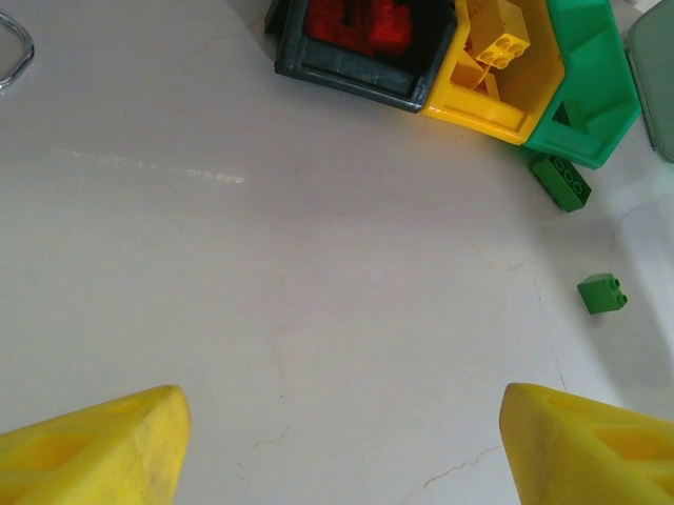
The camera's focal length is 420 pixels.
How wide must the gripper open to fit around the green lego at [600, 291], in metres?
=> The green lego at [600, 291]: about 0.034 metres.
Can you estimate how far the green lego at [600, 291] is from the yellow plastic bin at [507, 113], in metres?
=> I'd say 0.194 metres.
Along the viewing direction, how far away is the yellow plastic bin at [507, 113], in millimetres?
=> The depth is 355 millimetres.
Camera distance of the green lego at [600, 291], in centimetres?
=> I'd estimate 39.3 centimetres.
